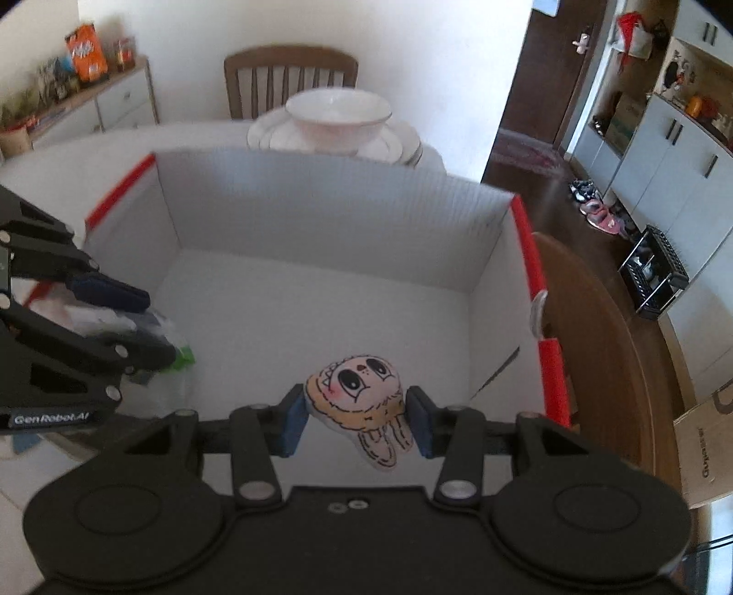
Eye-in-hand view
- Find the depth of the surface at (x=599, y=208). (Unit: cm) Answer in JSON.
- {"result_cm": 175.0}
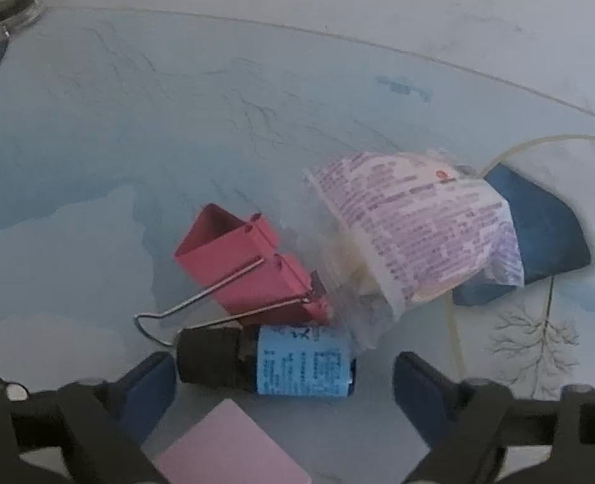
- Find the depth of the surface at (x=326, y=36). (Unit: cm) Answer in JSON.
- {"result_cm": 30.4}
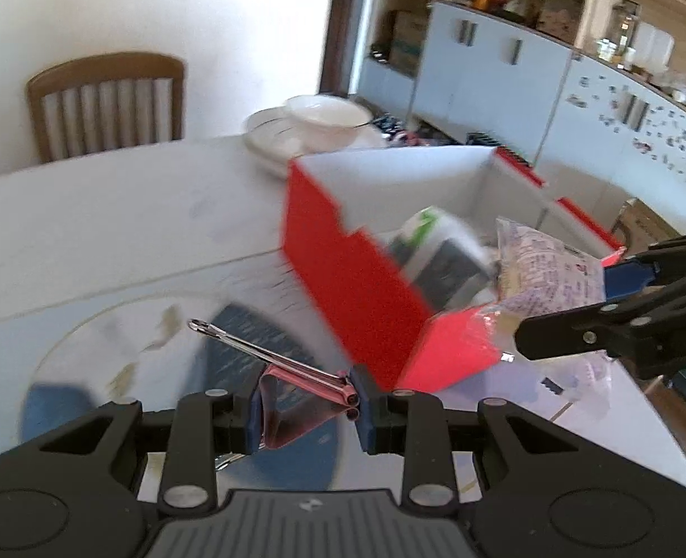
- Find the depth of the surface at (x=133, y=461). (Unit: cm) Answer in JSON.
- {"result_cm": 7.6}
